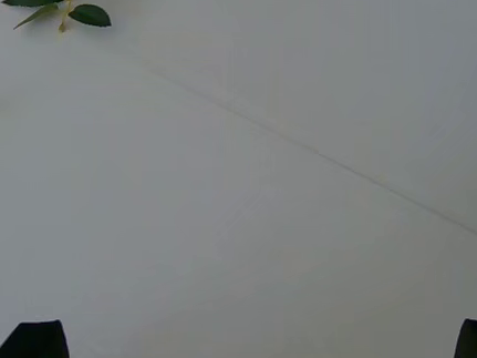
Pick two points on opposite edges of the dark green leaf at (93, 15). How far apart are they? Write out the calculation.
True size: about 3.8 cm
Edge pixels: (69, 15), (107, 15)
Apparent size = 107 - 69 = 38 px
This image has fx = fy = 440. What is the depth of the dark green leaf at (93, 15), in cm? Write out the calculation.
Depth = focal length * true size / apparent size = 440 * 3.8 / 38 = 44.0 cm
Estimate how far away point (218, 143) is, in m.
0.39
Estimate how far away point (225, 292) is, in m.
0.32
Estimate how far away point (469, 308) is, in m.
0.34
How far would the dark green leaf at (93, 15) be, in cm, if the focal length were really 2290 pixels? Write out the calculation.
Depth = focal length * true size / apparent size = 2290 * 3.8 / 38 = 229.0 cm
